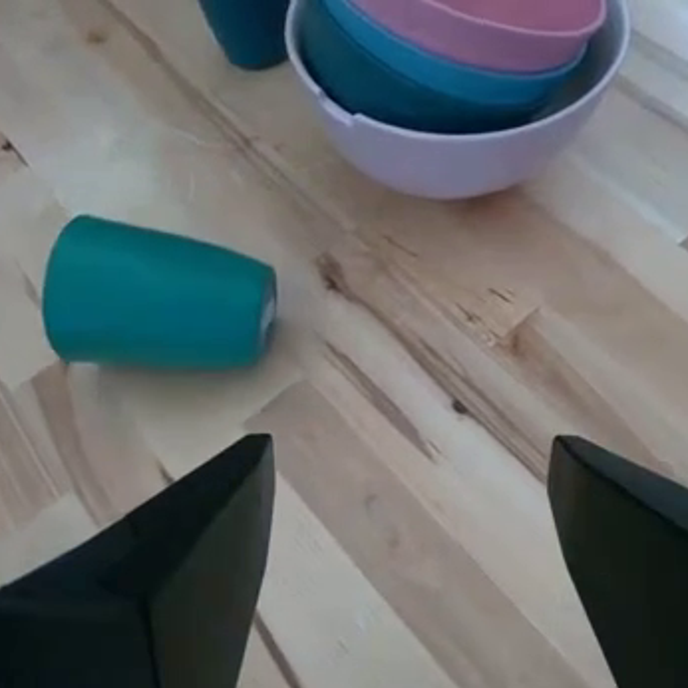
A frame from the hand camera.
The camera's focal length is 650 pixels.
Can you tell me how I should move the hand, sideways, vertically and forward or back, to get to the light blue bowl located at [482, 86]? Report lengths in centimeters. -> 4.8 right / 7.0 up / 23.5 forward
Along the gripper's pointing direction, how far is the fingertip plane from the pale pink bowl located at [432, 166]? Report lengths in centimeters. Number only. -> 24.7
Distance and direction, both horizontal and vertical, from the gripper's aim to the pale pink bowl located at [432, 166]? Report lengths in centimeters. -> 2.7 right / 3.3 up
